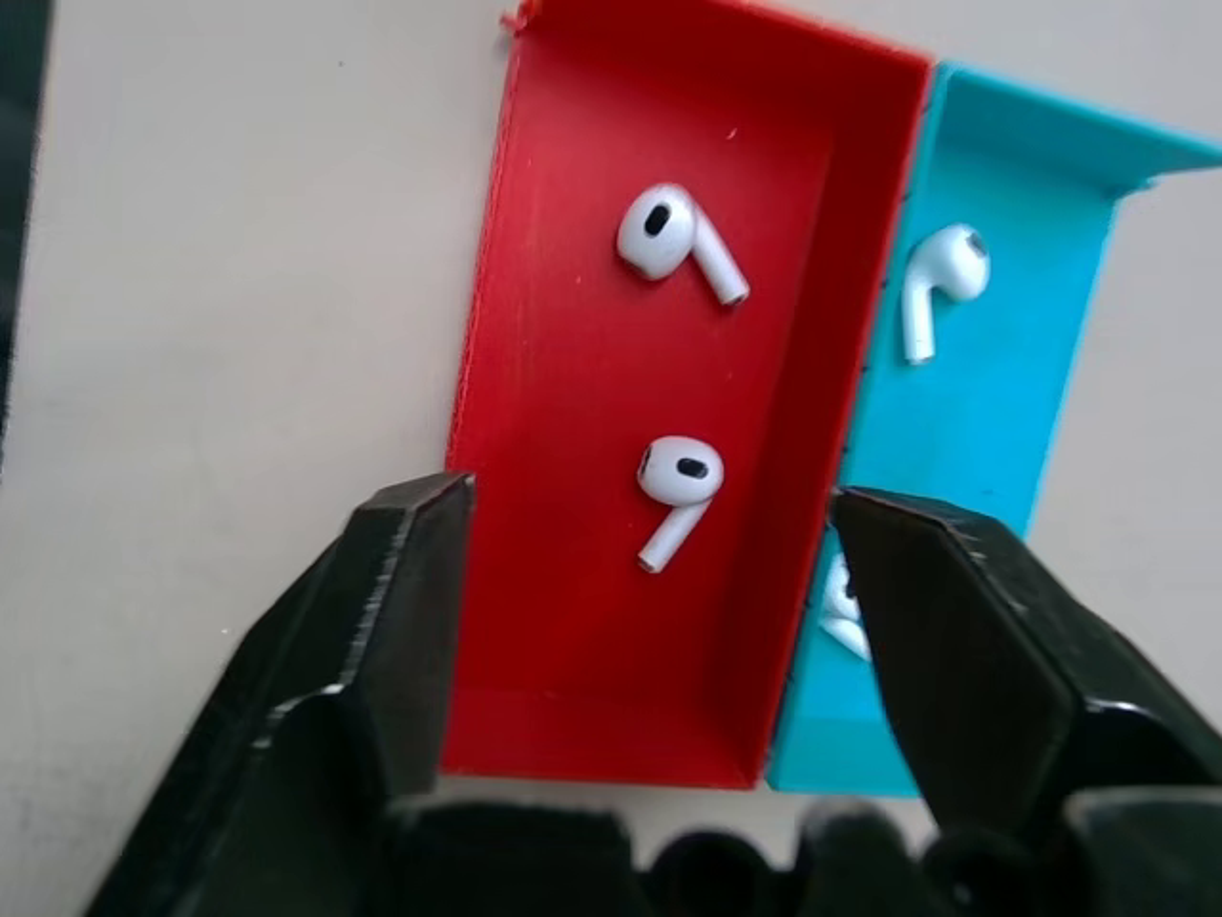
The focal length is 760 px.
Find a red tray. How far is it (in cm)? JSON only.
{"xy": [604, 669], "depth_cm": 17.7}
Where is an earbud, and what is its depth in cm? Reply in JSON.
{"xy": [663, 228], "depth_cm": 14.9}
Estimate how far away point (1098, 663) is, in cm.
6.3
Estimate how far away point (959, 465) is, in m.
0.186
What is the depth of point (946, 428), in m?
0.184
